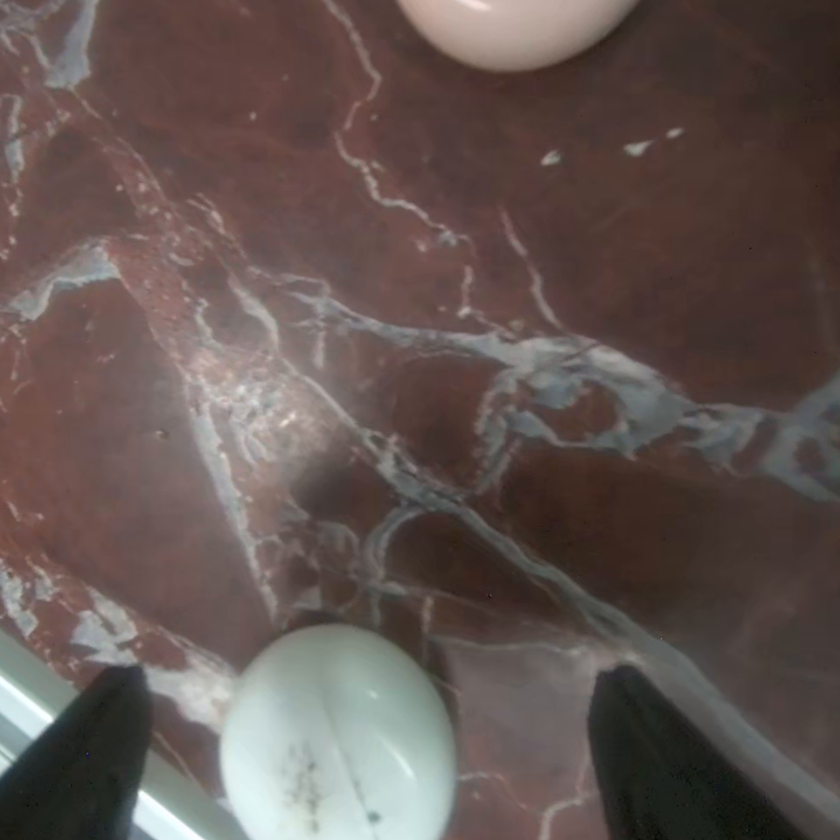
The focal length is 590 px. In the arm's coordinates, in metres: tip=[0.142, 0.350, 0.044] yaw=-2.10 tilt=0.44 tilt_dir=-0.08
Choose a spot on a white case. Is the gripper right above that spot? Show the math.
White case: at (339, 755)
Going straight down, the gripper lands at: (399, 594)
Error right in the image ≈ -0.009 m
Error up in the image ≈ -0.023 m
Image right, in the arm's axes = (cos(yaw), sin(yaw)) = (cos(-2.10), sin(-2.10)) = (-0.505, -0.863)
Image up, in the arm's axes = (-sin(yaw), cos(yaw)) = (0.863, -0.505)
Move = error right · image right + error up · image up = -0.009 · (-0.505, -0.863) + (-0.023) · (0.863, -0.505) = (-0.015, 0.019) m
Goal = tip + move = (0.142, 0.350) + (-0.015, 0.019) = (0.127, 0.369) m
Distance to move = √((-0.015)² + 0.019²) = 0.024 m
Lined up (within 0.02 m)? 0.024 ≥ 0.02, so no
